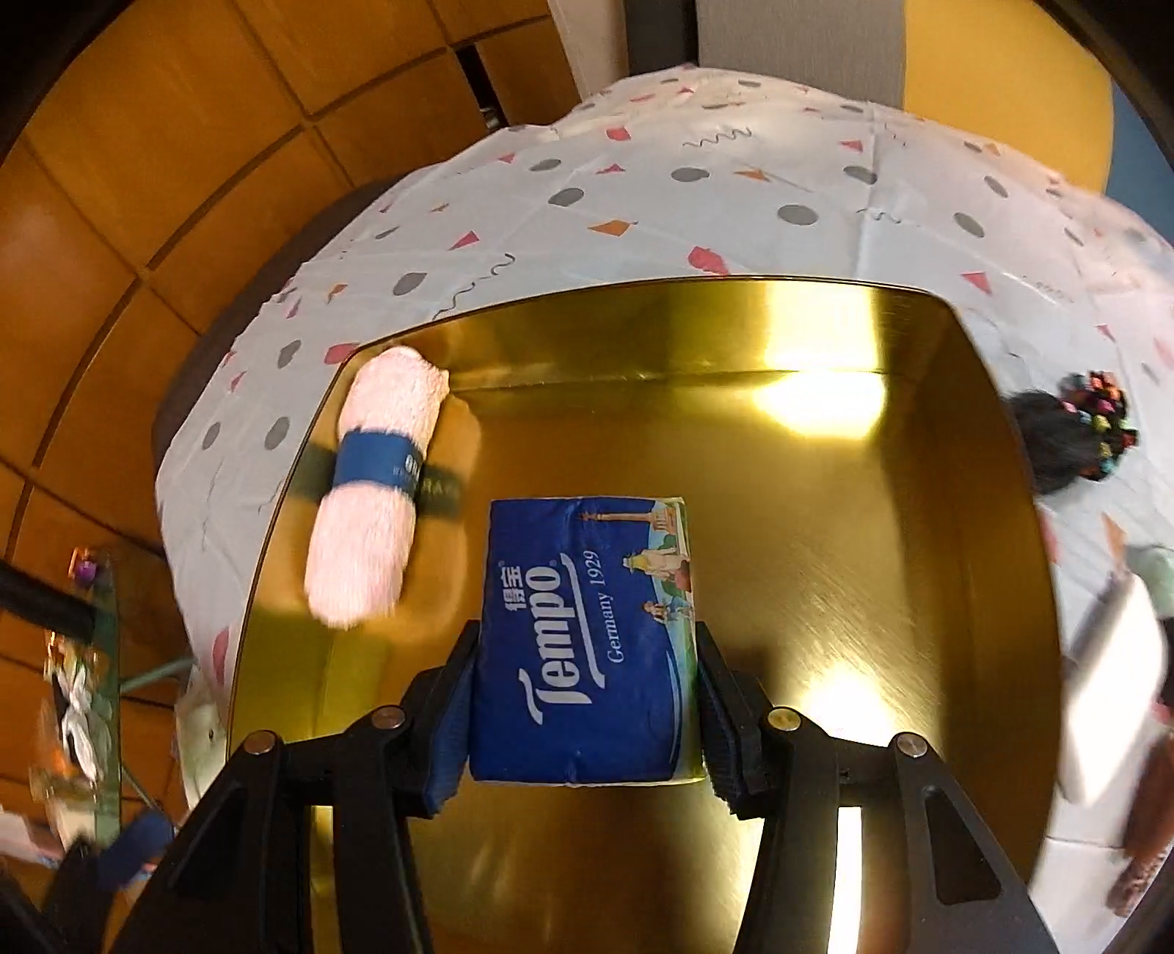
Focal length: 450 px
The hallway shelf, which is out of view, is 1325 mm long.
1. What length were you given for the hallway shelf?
1325 mm
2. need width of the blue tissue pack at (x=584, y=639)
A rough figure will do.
48mm
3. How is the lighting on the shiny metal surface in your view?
It's bright, with strong glare spots reflecting off the metal.
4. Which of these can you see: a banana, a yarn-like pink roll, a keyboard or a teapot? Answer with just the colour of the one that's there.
Pink
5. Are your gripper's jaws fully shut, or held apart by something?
Held apart by an object
